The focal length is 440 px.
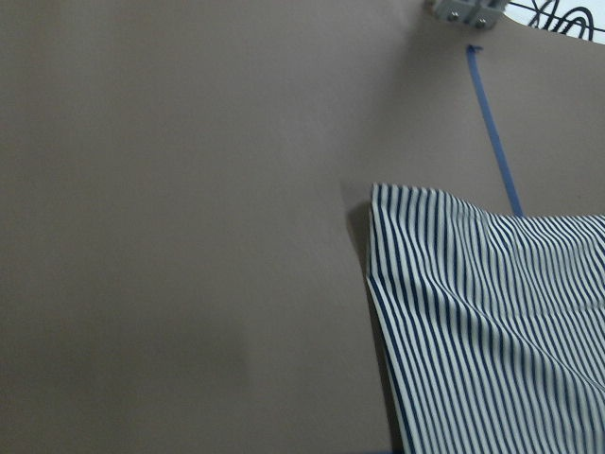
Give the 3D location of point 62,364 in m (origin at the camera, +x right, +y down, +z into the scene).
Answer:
(-0.113, 0.063, 0.206)

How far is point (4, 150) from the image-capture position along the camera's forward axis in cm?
23.3

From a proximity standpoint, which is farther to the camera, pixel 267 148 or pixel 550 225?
pixel 550 225

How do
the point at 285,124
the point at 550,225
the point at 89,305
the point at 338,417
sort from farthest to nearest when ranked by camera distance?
1. the point at 550,225
2. the point at 285,124
3. the point at 338,417
4. the point at 89,305

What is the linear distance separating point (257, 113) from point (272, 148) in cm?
2.9

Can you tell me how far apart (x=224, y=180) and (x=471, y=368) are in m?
0.195

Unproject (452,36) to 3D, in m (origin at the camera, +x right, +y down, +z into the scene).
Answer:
(0.139, -0.179, 0.408)

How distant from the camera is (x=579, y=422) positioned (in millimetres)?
290

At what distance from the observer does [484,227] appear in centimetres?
32.9

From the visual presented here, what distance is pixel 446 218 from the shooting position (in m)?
0.316

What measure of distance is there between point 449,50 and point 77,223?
34.2cm

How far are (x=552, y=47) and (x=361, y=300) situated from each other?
378 mm

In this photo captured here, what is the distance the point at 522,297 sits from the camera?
31.8 centimetres

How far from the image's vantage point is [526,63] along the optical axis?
43.3cm

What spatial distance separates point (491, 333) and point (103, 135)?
0.272 meters

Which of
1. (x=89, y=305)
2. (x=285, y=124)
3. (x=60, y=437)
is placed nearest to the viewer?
(x=60, y=437)

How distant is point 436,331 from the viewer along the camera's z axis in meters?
0.278

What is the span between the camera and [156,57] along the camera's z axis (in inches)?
11.34

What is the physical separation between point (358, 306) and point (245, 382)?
0.082 meters

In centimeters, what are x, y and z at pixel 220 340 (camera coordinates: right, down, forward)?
(-4.4, 5.9, 23.4)

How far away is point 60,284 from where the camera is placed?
218mm

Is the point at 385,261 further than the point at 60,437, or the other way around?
the point at 385,261

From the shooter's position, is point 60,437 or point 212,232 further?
point 212,232
